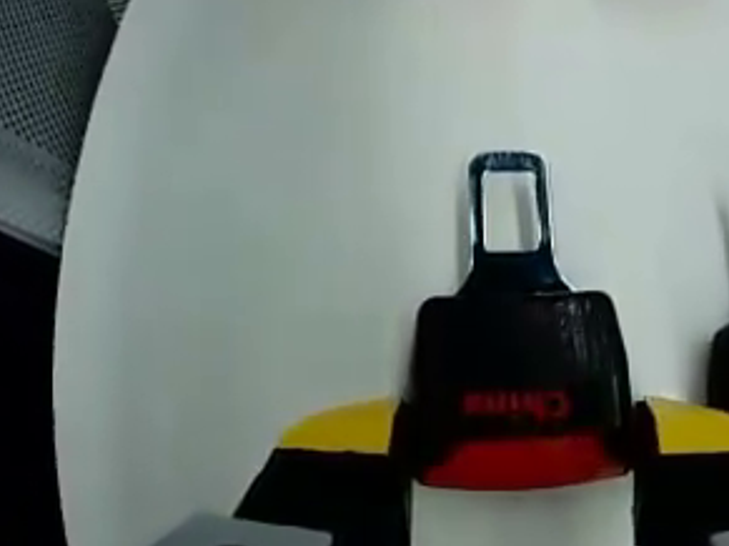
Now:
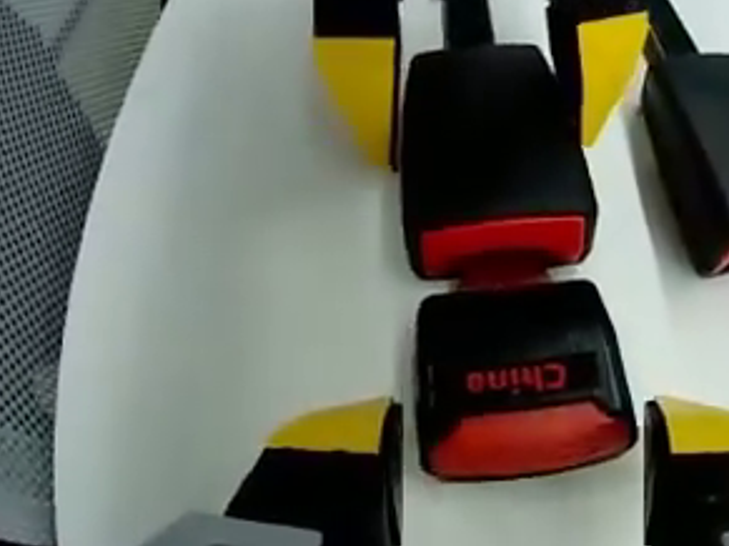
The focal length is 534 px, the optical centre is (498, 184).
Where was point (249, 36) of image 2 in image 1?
out of view
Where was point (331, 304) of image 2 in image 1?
out of view
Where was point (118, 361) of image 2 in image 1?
[161, 48]
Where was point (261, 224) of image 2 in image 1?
out of view
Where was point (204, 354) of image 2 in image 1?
[233, 27]
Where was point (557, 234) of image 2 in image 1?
out of view
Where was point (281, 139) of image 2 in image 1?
out of view
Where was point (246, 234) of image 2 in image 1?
out of view
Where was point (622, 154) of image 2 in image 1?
out of view
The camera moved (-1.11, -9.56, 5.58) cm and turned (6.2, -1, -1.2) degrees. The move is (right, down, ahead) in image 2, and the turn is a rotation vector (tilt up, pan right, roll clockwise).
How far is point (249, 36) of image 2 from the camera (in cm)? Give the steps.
In image 1: out of view, so can't triangulate
Estimated depth ≈ 21.2 cm
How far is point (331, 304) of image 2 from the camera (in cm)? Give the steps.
In image 1: out of view, so can't triangulate
Estimated depth ≈ 15.0 cm
